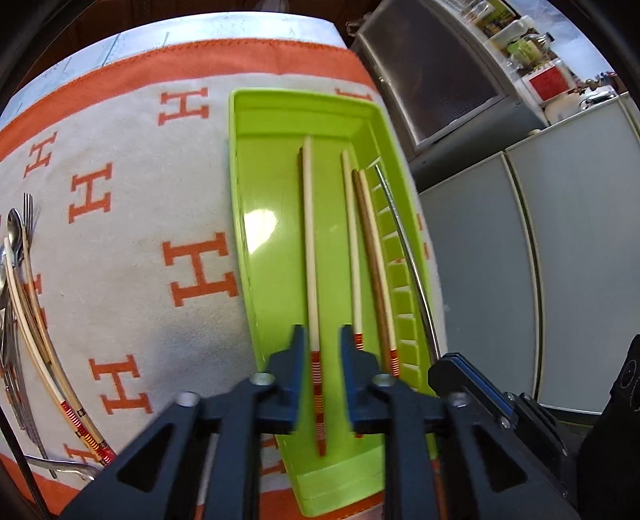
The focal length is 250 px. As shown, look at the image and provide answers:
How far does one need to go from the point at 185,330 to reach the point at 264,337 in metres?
0.054

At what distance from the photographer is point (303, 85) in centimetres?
19.4

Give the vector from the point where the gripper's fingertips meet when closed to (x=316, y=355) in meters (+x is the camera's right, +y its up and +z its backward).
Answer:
(-0.001, -0.022, -0.030)

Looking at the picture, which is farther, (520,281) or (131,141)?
(520,281)

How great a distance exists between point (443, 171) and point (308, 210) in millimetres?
562

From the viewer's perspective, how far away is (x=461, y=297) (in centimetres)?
53.6

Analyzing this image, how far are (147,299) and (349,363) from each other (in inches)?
5.35

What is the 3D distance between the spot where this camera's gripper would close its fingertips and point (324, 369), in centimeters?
5.2

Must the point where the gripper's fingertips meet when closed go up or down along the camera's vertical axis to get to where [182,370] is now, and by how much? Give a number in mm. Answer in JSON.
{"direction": "down", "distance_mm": 31}

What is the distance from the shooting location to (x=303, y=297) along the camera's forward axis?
171 mm

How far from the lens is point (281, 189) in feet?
0.569

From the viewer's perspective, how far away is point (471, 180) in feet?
1.471

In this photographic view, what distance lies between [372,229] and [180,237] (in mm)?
141

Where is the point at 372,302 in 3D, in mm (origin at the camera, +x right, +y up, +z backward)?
(42, -24, -187)

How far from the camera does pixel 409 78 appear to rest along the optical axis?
1.571ft

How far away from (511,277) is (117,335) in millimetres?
603

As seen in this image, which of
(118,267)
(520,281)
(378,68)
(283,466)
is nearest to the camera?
(118,267)

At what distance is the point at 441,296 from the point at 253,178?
7.94 inches

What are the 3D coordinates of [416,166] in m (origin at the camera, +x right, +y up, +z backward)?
(0.266, 0.285, -0.589)

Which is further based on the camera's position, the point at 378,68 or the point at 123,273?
the point at 378,68

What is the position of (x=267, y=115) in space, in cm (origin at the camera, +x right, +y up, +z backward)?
(-3.8, 11.6, -15.4)

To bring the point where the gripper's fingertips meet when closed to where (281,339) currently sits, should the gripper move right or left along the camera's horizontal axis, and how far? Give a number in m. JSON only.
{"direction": "left", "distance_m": 0.025}

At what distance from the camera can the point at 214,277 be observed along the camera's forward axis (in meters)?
0.153

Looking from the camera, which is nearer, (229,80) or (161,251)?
(161,251)

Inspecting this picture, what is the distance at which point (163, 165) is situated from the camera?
14.6cm

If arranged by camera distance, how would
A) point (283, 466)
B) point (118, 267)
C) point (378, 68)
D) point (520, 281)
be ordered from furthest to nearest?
point (378, 68) → point (520, 281) → point (283, 466) → point (118, 267)

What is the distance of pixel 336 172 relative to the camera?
19.0 cm
